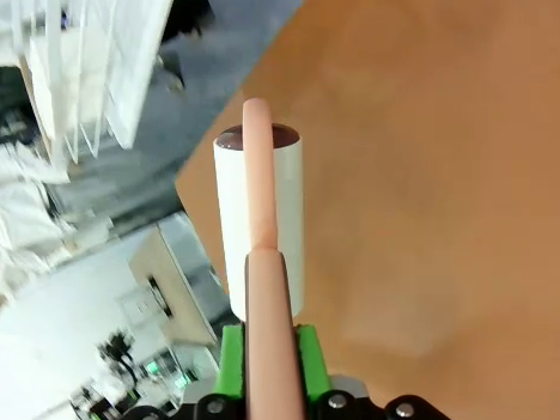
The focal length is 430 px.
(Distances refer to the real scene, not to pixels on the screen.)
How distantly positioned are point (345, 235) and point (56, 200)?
1439mm

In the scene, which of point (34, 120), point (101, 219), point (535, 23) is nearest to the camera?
point (535, 23)

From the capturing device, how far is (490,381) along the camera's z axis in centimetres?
45.0

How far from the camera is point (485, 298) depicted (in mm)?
424

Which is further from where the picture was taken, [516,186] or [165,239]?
[165,239]

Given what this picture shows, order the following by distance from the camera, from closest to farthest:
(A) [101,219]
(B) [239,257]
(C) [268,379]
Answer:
(C) [268,379]
(B) [239,257]
(A) [101,219]

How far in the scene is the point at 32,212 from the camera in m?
1.581

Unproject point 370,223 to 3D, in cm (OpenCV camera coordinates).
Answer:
(11.4, 1.6, 54.2)

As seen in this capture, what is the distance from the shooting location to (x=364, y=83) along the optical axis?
0.466 m

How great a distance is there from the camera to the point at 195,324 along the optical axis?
199.6cm

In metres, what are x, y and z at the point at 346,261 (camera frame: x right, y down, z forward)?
(0.095, 0.073, 0.611)

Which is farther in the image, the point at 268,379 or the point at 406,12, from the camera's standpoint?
the point at 406,12

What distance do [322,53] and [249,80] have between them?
18.1cm

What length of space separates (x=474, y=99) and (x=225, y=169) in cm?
27.5

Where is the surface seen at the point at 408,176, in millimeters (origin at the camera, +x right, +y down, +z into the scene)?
(141, -38, 462)

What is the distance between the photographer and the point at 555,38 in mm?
273

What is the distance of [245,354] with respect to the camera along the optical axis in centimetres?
13.5

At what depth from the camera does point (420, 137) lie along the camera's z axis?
0.429 m

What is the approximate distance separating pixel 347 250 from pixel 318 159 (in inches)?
5.25

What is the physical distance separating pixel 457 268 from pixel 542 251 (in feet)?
0.363

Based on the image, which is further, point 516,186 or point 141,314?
point 141,314

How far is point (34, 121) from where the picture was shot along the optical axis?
2.060m

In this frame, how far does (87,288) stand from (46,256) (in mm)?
1462
